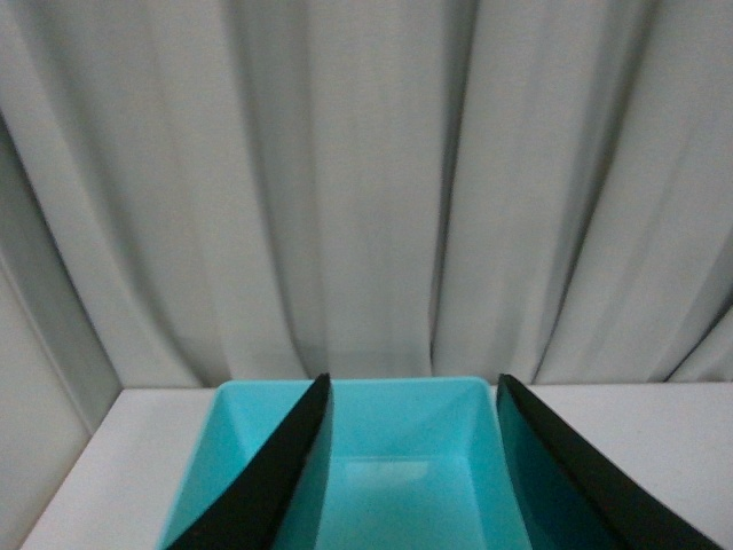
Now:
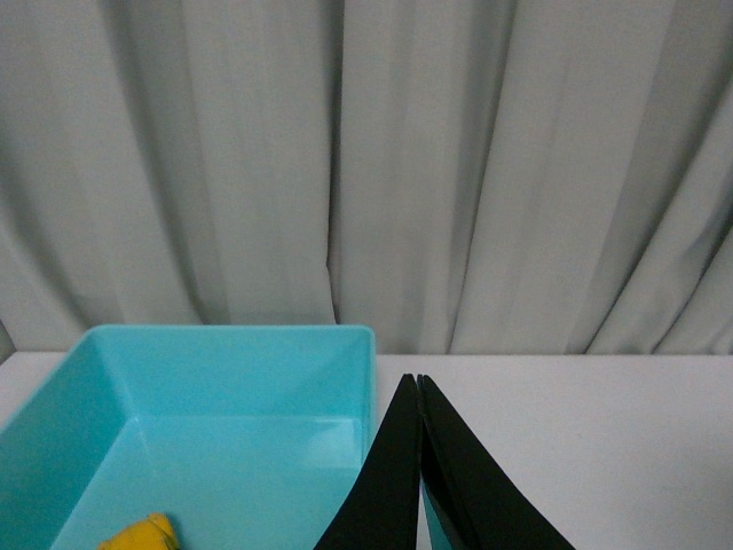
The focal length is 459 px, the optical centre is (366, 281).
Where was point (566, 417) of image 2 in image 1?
[662, 452]
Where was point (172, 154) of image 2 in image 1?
[284, 212]
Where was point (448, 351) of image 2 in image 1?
[535, 380]
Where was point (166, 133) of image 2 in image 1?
[280, 194]
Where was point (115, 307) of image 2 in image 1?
[217, 349]
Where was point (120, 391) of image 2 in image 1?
[240, 437]
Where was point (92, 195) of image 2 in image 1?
[208, 255]
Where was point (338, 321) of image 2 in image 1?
[433, 358]
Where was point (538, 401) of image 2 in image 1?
[633, 435]
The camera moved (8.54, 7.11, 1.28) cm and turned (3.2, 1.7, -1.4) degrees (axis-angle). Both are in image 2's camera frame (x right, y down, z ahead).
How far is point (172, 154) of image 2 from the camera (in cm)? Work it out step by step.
In image 1: (284, 212)
Lens distortion: small
With the camera's turn undone = (284, 212) rotated by (-3.2, -1.7, 1.4) degrees = (272, 236)
Parallax in x = 272 - 172 = 100 px
Pixels from centre = 272 - 366 = -94 px
Depth = (focal length * move right - pixels from centre * move ahead) / parallax = (459 * 8.54 - (-94) * 1.28) / 100 = (3919.86 - (-120.32)) / 100 = 4040.18 / 100 = 40.4 cm
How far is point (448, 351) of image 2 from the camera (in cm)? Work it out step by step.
In image 1: (535, 380)
Lens distortion: small
With the camera's turn undone = (535, 380) rotated by (-3.2, -1.7, 1.4) degrees = (519, 410)
Parallax in x = 519 - 448 = 71 px
Pixels from centre = 519 - 366 = 153 px
Depth = (focal length * move right - pixels from centre * move ahead) / parallax = (459 * 8.54 - 153 * 1.28) / 71 = (3919.86 - 195.84) / 71 = 3724.02 / 71 = 52.5 cm
